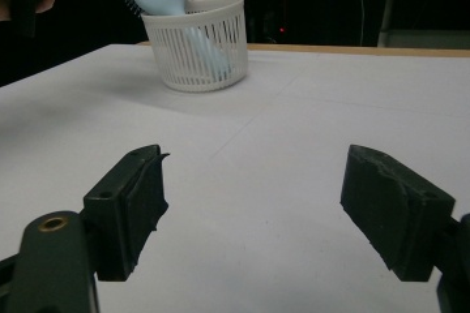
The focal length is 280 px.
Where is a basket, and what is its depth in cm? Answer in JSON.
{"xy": [197, 39], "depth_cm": 31.6}
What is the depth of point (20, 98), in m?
0.443
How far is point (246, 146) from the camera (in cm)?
25.2
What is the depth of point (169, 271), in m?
0.163
